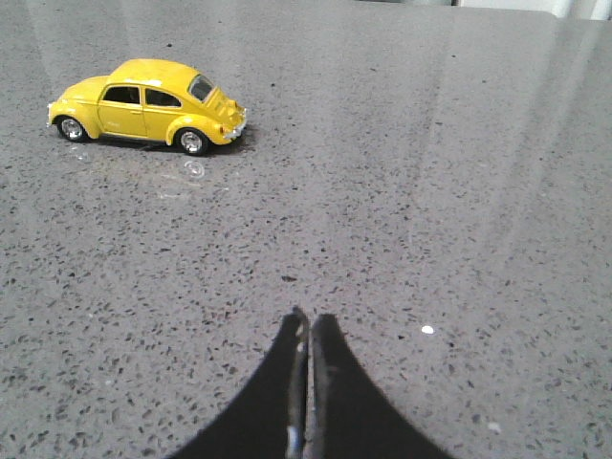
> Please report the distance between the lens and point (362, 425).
7.0 cm
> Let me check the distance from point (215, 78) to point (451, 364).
27.9 cm
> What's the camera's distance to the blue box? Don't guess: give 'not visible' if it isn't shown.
not visible
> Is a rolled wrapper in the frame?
nope
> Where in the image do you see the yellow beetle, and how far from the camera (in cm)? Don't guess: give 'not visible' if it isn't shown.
(147, 105), 25.3 cm
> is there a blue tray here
nope
